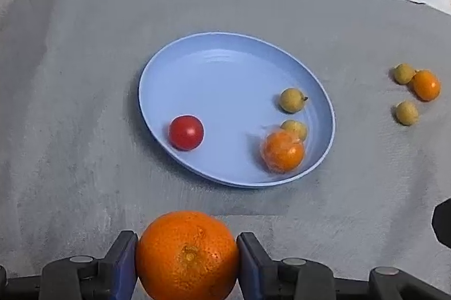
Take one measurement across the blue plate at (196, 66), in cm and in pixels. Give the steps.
Real size ≈ 19.9 cm
Edges: (148, 62), (324, 159)
Size in pixels = √((324 − 148)² + (159 − 62)²) = 201 px
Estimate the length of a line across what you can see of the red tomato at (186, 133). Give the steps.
Real size ≈ 3.2 cm
Edges: (167, 133), (204, 133)
Size in pixels = 204 − 167 = 37 px
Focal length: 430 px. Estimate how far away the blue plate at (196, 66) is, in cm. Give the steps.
Depth = focal length × real size ÷ size in pixels = 430 × 19.9 ÷ 201 = 42.6 cm
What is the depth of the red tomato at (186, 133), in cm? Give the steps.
Depth = focal length × real size ÷ size in pixels = 430 × 3.2 ÷ 37 = 37.2 cm
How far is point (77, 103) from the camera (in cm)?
41.1
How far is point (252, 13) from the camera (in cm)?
54.5
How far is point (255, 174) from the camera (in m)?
0.386
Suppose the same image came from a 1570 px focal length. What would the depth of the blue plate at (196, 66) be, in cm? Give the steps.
Depth = focal length × real size ÷ size in pixels = 1570 × 19.9 ÷ 201 = 155.4 cm
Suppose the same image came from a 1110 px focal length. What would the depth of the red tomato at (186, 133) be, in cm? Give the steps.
Depth = focal length × real size ÷ size in pixels = 1110 × 3.2 ÷ 37 = 96.0 cm
